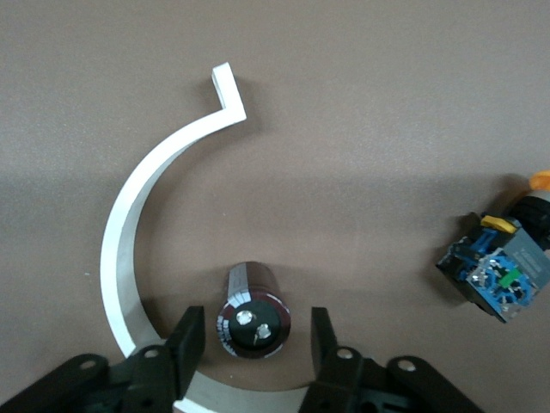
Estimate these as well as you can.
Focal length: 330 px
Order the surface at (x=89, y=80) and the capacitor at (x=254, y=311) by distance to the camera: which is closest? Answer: the capacitor at (x=254, y=311)
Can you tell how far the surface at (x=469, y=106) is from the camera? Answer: about 18 cm
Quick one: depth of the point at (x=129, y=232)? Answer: about 15 cm
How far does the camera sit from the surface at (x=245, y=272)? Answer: about 16 cm
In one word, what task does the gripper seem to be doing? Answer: Grasping
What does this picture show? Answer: A black two-fingered gripper is over a plain brownish-grey surface, with a dark cylindrical capacitor between its fingers, a curved white piece around it, and a blue-and-black electrical part with an orange cap off to the right.
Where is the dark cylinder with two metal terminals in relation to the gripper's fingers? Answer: It is between the two black fingers.
